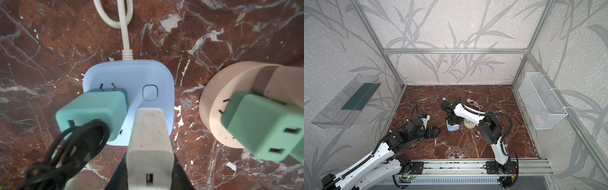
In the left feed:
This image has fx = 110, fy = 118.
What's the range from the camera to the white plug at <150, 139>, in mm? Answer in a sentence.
From the viewpoint of this photo, the white plug at <150, 139> is 73 millimetres away.
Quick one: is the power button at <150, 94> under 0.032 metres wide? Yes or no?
yes
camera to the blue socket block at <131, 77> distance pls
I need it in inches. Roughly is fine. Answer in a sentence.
The camera sees the blue socket block at <131, 77> at a depth of 4 inches.
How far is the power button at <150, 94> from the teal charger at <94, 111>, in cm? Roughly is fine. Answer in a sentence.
In the real scene, the power button at <150, 94> and the teal charger at <94, 111> are separated by 6 centimetres, point to point.
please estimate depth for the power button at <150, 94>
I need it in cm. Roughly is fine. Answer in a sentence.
The distance from the camera to the power button at <150, 94> is 11 centimetres.
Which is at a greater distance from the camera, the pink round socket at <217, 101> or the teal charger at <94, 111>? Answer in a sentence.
For the pink round socket at <217, 101> versus the teal charger at <94, 111>, the deeper object is the pink round socket.
